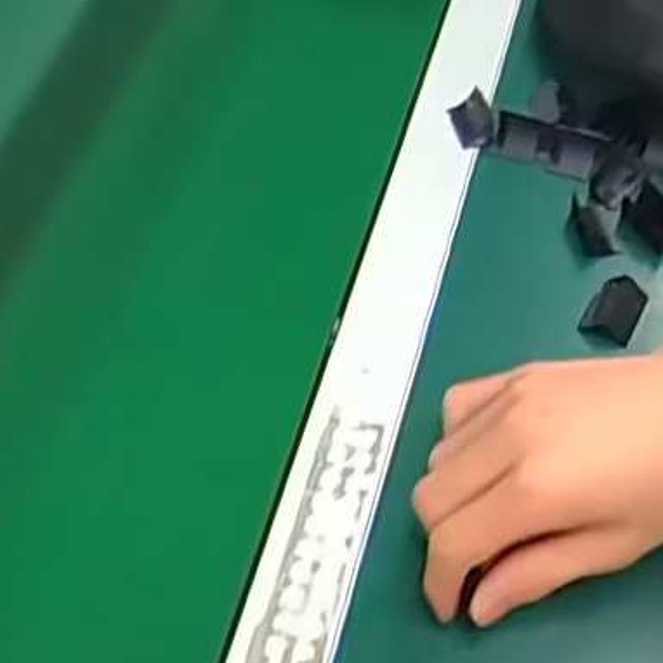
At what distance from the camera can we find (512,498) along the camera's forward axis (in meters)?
0.388

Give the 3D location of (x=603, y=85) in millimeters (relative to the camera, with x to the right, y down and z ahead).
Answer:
(145, -131, 564)

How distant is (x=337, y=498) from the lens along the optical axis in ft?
1.553

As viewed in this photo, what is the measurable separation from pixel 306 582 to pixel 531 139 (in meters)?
0.262

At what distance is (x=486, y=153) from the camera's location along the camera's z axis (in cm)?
57.8

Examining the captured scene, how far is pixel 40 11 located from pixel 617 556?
65.0 cm

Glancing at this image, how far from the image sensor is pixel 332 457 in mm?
484

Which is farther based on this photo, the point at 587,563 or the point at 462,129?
the point at 462,129

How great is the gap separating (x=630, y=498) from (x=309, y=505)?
0.478ft

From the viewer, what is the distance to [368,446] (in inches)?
19.13

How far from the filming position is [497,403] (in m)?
0.415

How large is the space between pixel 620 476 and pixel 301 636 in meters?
0.146

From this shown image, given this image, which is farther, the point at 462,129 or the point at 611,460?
the point at 462,129

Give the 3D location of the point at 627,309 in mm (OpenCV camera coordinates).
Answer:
(140, -10, 503)

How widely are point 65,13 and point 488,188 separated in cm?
44.2

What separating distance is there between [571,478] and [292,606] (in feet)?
0.440

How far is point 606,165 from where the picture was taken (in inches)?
21.61

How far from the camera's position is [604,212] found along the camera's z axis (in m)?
0.544

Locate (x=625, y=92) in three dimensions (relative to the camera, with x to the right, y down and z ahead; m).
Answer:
(0.157, -0.127, 0.562)

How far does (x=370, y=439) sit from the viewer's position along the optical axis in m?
0.487
